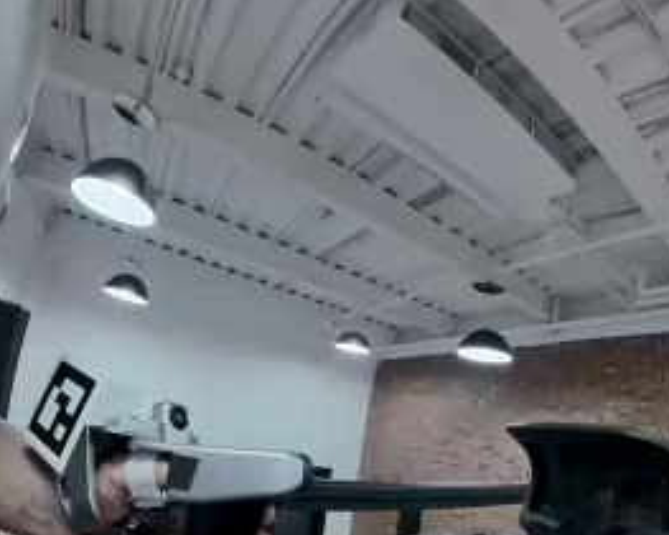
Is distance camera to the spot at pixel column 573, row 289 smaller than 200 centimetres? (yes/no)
no

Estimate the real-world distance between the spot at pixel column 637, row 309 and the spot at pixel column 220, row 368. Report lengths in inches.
They're about 208.2 inches apart.

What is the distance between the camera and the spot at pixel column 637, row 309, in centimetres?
Somewhere near 296.1 centimetres.

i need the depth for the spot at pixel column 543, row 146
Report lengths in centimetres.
Approximately 187.7 centimetres.

